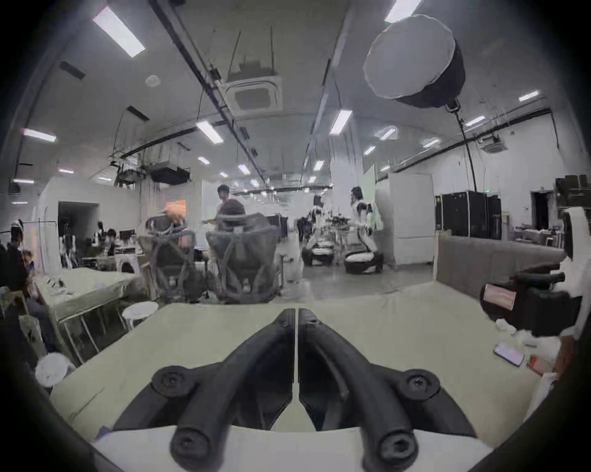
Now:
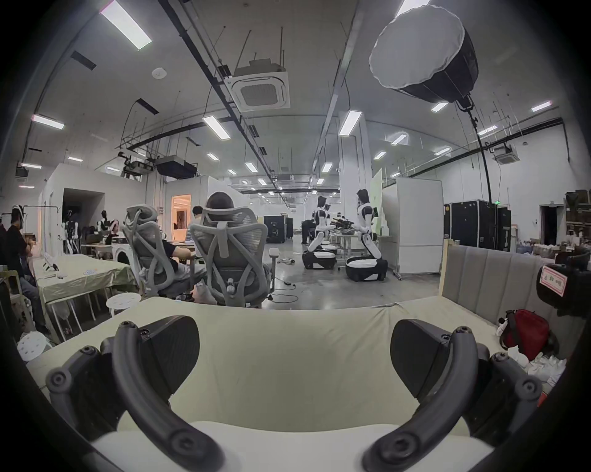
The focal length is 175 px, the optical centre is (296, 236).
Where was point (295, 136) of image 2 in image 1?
[286, 136]
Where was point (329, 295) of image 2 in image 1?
[330, 289]
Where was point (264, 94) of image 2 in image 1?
[258, 98]
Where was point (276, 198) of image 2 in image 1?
[268, 198]
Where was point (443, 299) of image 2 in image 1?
[438, 284]
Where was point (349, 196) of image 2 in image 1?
[342, 193]
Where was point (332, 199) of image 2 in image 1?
[324, 196]
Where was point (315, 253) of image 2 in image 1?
[313, 250]
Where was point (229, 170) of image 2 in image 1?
[220, 173]
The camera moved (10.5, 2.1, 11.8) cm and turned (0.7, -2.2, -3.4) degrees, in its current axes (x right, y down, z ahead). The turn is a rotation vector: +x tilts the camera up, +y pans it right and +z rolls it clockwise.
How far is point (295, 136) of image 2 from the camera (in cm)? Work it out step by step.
Same point in image 1: (286, 136)
Lens distortion: too large to triangulate
Depth by eye ≈ 630.7 cm
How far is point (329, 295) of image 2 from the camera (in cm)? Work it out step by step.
Same point in image 1: (330, 289)
Lens distortion: small
With the camera's turn undone = (330, 289) rotated by (-0.7, 2.2, 3.4) degrees = (334, 294)
Disparity in x = 334 − 329 = 5 px, too small to triangulate
Depth by eye ≈ 220.3 cm
